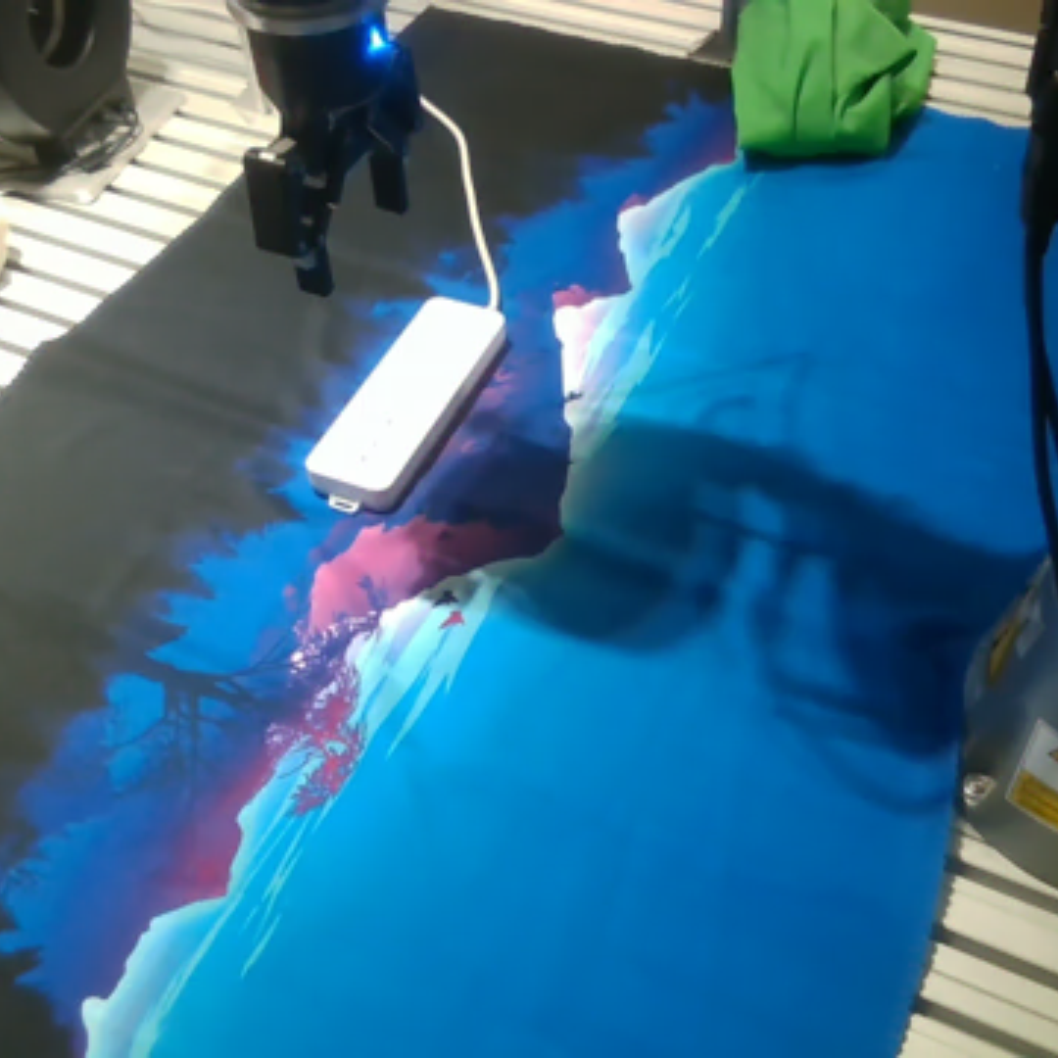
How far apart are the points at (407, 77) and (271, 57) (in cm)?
11.5
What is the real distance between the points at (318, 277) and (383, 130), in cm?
9.2
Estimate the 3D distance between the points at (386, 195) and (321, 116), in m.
0.119
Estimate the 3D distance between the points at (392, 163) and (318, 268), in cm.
9.2
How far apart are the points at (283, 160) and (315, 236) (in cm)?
5.8
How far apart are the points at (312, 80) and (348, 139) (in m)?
0.047
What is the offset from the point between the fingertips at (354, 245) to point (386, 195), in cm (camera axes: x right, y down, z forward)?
1.8, -3.5, 1.9
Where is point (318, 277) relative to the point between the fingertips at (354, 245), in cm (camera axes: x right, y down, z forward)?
-1.5, 2.7, -4.0
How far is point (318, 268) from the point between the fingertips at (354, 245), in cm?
5.3
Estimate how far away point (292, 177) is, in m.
0.720
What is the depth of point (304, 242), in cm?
75.1
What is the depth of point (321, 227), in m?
0.762
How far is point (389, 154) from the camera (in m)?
0.822
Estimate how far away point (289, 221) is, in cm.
73.2
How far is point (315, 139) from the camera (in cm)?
73.2
